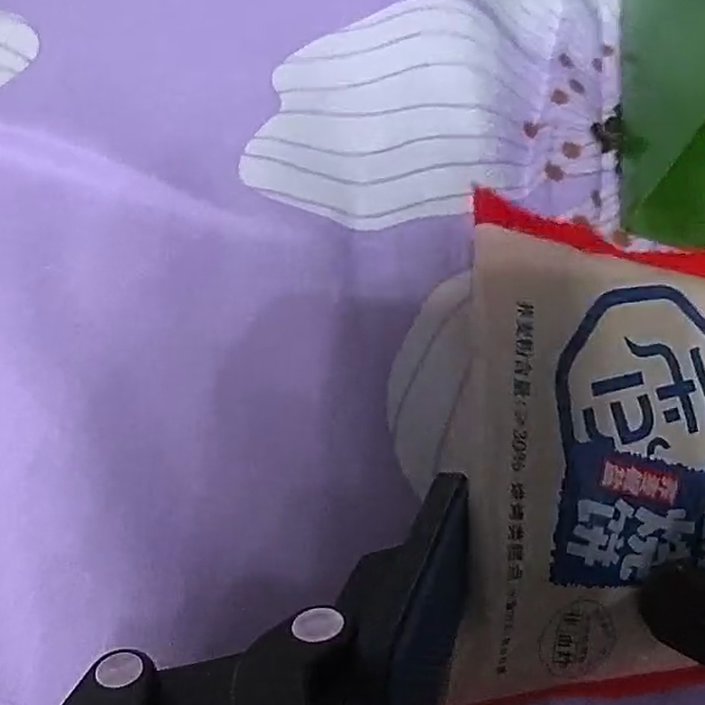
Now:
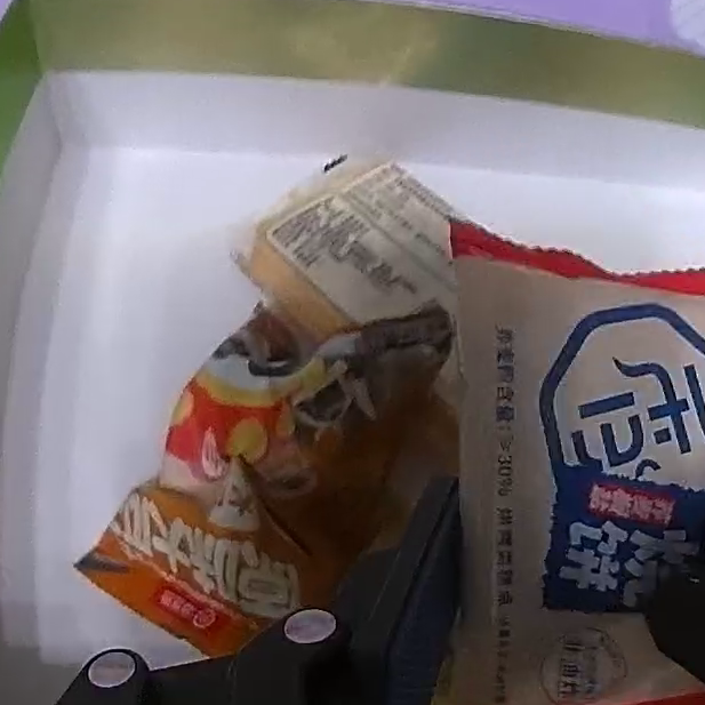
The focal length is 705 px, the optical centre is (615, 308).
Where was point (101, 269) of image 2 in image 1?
out of view
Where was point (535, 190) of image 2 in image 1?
out of view
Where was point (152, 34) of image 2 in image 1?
out of view
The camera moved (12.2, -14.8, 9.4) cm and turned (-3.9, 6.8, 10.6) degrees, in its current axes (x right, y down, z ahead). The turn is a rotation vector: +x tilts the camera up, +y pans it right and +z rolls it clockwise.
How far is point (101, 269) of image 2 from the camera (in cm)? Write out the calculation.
In image 1: out of view, so can't triangulate
Depth ~ 17.0 cm
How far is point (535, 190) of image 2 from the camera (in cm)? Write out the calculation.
In image 1: out of view, so can't triangulate
Depth ~ 25.5 cm
